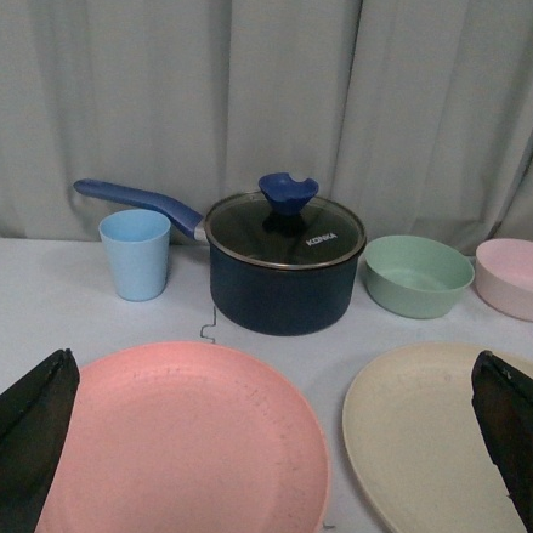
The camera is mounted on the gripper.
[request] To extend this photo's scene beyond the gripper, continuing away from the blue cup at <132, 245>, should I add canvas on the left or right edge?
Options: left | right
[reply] right
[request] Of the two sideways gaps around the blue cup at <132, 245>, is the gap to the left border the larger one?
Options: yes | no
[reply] no
